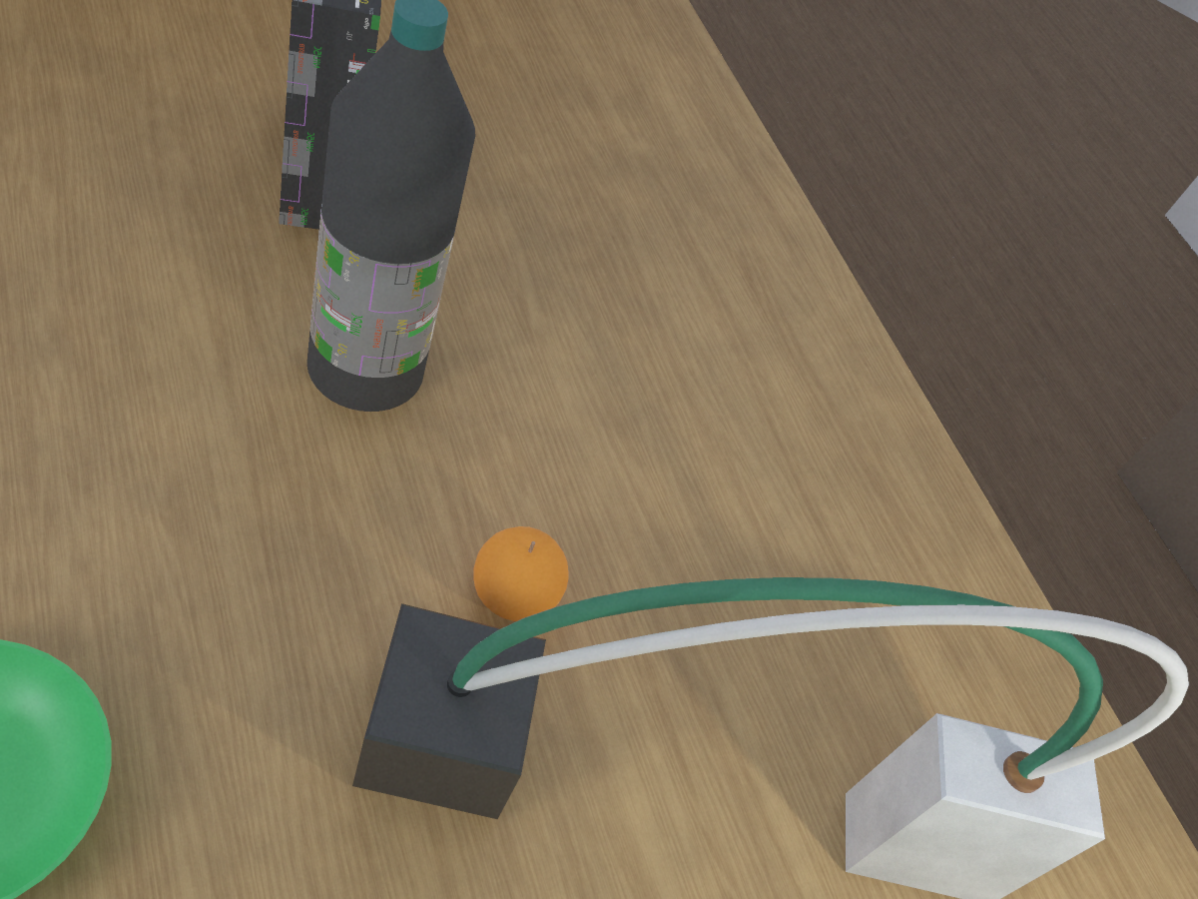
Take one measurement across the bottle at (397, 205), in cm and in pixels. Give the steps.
Physical span ≈ 8.4 cm
Edge pixels: (323, 198), (458, 211)
Span in pixels = √((458 - 323)² + (211 - 198)²) = 136 px
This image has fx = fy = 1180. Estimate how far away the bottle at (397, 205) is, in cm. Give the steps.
Distance = focal length · physical span / span in pixels = 1180 · 8.4 / 136 = 72.9 cm
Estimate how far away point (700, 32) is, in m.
1.29
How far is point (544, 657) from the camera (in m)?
0.65
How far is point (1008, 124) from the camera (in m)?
2.96
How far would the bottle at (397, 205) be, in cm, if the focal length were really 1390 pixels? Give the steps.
Distance = focal length · physical span / span in pixels = 1390 · 8.4 / 136 = 85.9 cm
